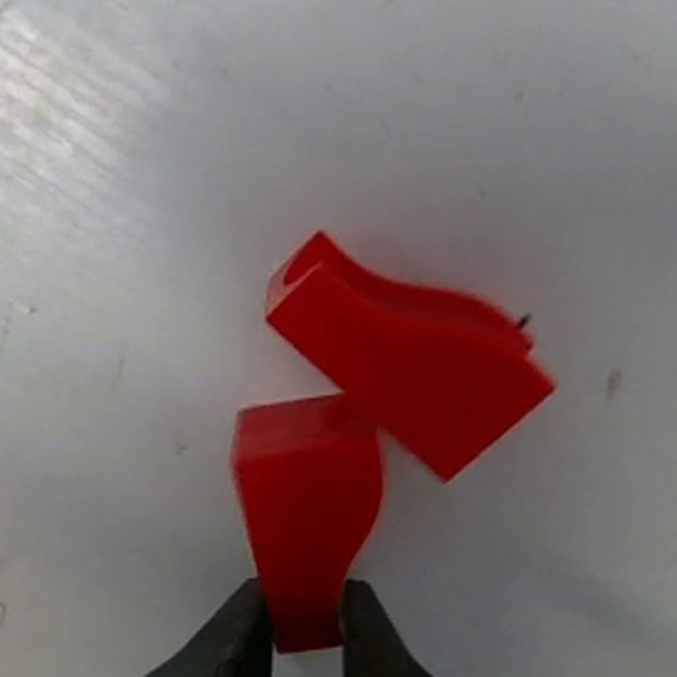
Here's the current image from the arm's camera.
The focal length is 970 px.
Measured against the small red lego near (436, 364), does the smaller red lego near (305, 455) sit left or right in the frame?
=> left
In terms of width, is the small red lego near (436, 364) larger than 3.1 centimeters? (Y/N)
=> N
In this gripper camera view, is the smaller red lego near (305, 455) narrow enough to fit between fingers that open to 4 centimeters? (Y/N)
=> Y
